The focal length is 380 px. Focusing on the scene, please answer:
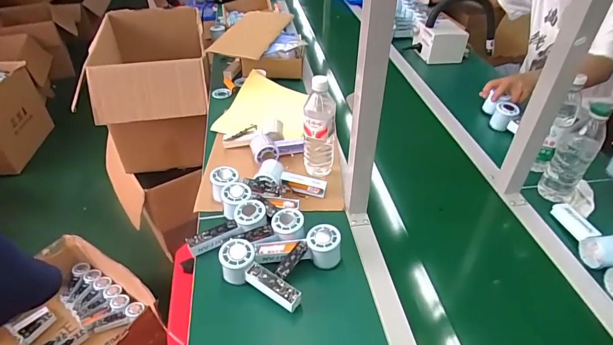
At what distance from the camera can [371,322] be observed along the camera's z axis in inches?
27.01

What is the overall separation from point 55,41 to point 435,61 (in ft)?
7.513

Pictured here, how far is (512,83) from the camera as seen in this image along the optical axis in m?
1.045

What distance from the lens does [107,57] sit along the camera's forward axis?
147.3cm

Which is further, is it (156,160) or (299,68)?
(156,160)

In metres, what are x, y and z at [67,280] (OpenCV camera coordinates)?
(-0.803, 0.364, 1.277)

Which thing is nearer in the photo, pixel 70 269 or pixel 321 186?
pixel 321 186

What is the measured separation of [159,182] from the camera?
1.341 meters

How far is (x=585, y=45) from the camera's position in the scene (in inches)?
24.46

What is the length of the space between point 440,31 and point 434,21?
0.057 metres

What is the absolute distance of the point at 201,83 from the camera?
113.5 cm

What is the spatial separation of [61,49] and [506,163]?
261.7 cm

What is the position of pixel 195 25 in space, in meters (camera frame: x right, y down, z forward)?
(-0.373, -0.493, 1.278)

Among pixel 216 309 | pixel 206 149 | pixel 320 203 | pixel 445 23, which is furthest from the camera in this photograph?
pixel 445 23

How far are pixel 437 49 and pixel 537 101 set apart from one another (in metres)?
0.684

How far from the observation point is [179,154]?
1.327 meters

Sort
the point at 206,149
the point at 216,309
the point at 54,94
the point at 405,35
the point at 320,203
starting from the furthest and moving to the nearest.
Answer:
the point at 54,94 → the point at 405,35 → the point at 206,149 → the point at 320,203 → the point at 216,309

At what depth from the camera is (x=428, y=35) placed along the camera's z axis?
135.7 centimetres

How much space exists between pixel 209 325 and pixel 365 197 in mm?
368

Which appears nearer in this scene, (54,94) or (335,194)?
(335,194)

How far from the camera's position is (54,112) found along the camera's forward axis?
2194 millimetres

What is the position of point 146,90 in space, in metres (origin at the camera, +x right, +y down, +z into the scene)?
(-0.468, -0.240, 1.111)

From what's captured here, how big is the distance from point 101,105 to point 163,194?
359mm
